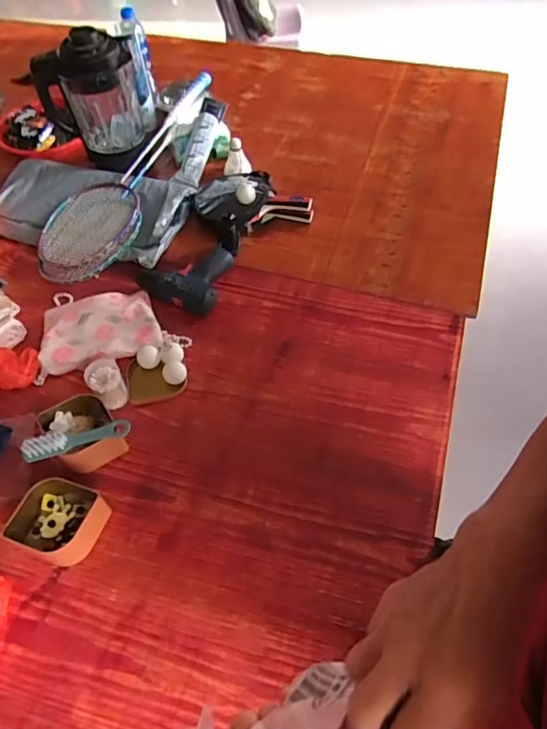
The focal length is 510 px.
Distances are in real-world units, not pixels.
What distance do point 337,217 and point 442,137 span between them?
1.354ft

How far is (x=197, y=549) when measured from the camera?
70.5cm

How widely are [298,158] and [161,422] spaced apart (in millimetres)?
728

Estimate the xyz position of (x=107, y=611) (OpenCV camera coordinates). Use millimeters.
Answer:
(-215, 321, 660)

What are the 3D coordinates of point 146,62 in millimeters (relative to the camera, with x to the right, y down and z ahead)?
(-311, -739, 1250)

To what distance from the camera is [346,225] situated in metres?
1.072

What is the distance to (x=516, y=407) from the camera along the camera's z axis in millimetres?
2097

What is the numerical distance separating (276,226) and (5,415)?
624mm

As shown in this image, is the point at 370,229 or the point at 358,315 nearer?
the point at 358,315

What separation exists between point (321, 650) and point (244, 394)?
389 mm

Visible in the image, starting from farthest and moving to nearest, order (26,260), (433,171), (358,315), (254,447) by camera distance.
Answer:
1. (433,171)
2. (26,260)
3. (358,315)
4. (254,447)

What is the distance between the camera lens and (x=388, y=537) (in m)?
0.713

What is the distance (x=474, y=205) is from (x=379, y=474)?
0.679 m

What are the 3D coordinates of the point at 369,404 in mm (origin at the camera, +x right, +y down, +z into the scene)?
(157, 66, 834)

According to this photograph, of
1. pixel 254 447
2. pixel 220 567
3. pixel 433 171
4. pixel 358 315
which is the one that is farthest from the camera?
pixel 433 171

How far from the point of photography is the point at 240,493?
0.750 metres

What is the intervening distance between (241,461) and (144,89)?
0.961 meters

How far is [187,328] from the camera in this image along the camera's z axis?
93.8cm

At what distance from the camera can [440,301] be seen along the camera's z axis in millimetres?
959

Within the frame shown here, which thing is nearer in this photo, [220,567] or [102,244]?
[220,567]

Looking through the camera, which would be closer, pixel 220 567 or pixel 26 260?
pixel 220 567

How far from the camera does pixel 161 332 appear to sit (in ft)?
2.936

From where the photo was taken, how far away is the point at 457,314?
3.098 feet
